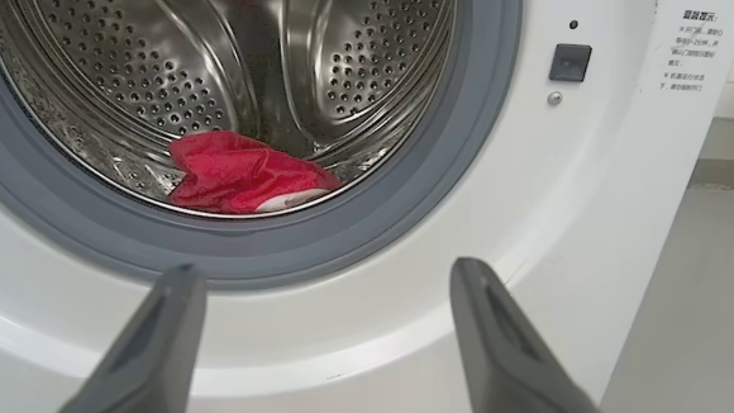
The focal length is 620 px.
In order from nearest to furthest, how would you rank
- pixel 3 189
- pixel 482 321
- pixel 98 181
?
pixel 482 321, pixel 3 189, pixel 98 181

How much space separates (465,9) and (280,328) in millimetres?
242

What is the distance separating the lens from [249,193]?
0.483m

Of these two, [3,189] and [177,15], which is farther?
[177,15]

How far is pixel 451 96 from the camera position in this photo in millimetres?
375

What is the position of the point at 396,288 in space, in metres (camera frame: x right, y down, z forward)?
(0.020, 0.057, 0.429)

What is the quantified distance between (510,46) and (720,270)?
91.1cm

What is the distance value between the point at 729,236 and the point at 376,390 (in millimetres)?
998

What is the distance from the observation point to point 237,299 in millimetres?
415

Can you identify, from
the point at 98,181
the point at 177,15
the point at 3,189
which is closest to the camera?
the point at 3,189

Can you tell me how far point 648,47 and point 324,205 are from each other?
0.223 m

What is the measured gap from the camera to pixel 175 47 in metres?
0.679

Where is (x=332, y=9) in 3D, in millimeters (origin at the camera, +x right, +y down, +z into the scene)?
(-38, -211, 668)

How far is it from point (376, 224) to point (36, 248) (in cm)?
21.3

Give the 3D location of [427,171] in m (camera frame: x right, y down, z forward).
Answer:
(0.037, -0.021, 0.388)

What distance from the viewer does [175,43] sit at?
2.219 feet

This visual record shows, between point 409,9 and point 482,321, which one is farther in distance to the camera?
point 409,9

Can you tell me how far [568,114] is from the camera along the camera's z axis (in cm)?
38.2

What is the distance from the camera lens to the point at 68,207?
0.368m

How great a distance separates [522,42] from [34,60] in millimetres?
538

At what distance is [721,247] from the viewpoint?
3.745 feet

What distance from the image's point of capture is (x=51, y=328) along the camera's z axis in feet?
1.322

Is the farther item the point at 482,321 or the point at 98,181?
the point at 98,181
